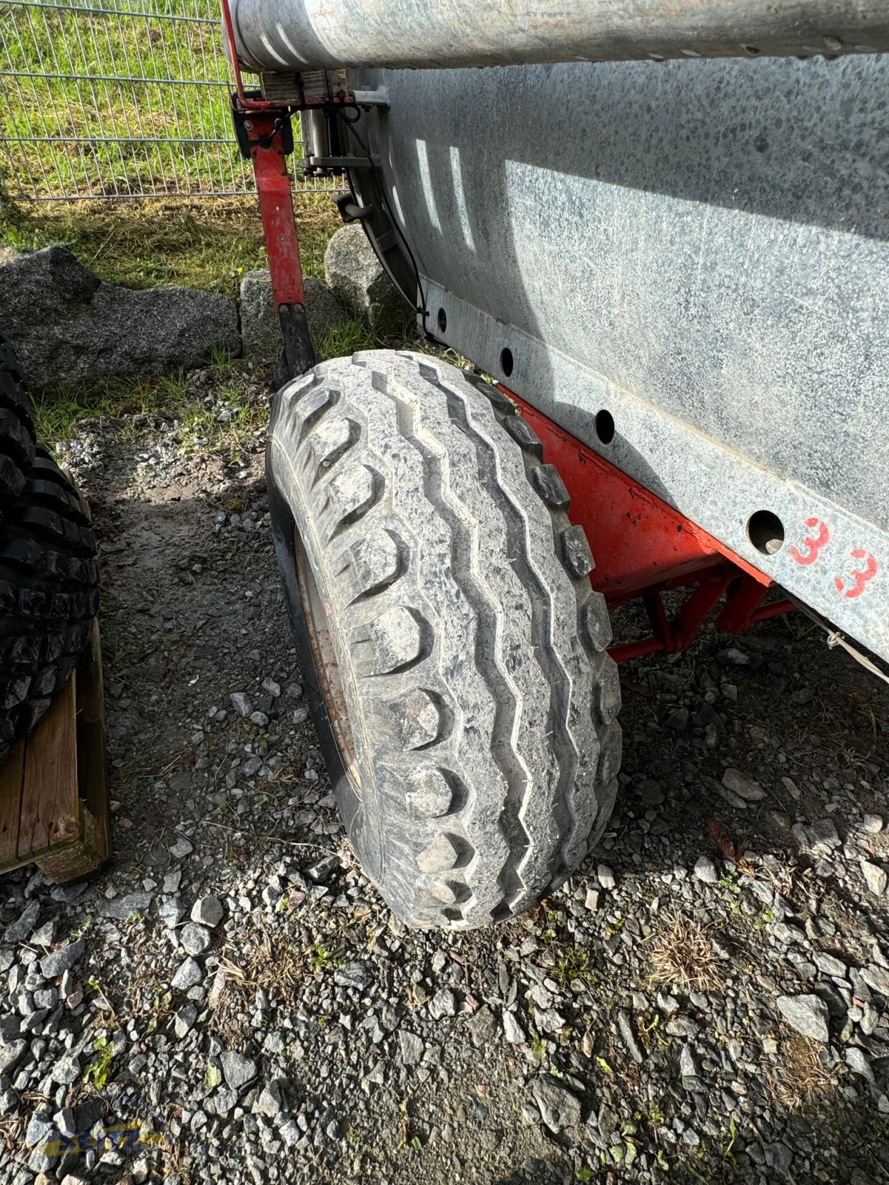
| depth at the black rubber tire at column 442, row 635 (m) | 1.3 |
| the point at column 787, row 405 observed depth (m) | 1.2 |
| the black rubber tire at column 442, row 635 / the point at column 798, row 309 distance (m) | 0.6 |
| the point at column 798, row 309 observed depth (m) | 1.1 |
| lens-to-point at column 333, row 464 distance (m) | 1.4 |
